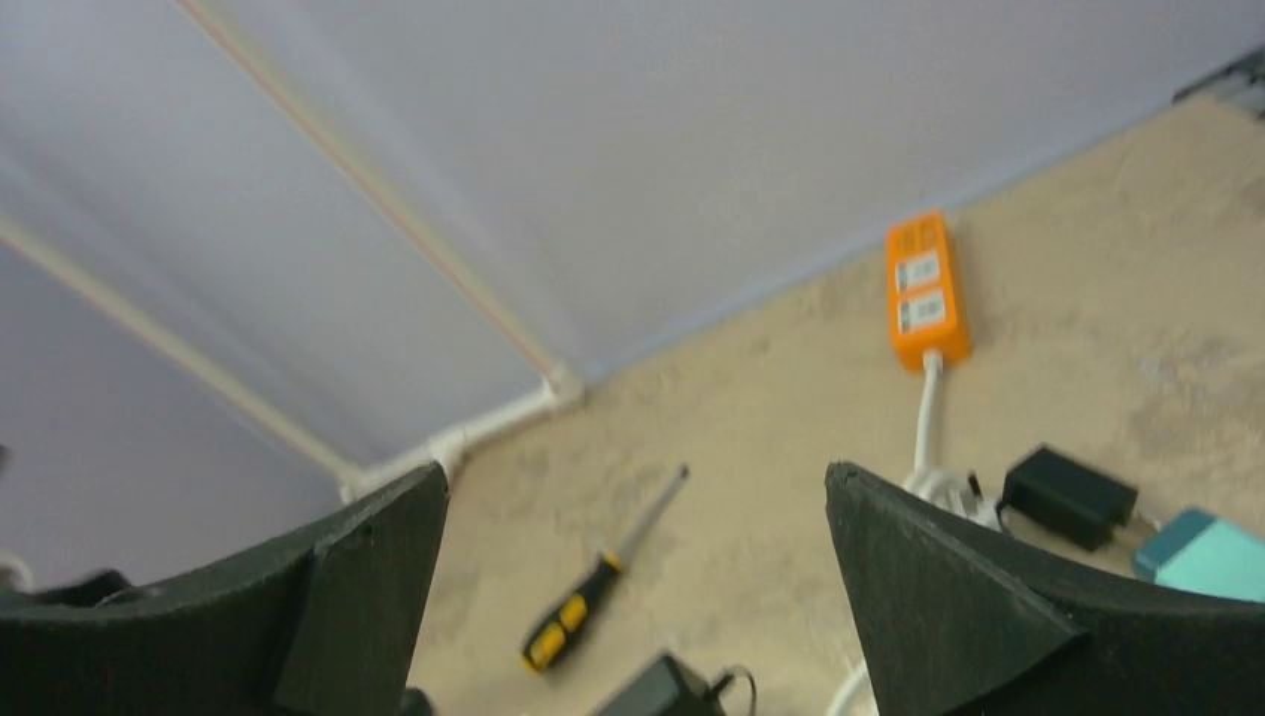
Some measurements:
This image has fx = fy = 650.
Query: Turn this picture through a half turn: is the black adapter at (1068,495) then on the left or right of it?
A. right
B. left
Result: B
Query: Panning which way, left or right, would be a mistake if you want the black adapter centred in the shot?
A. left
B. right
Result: A
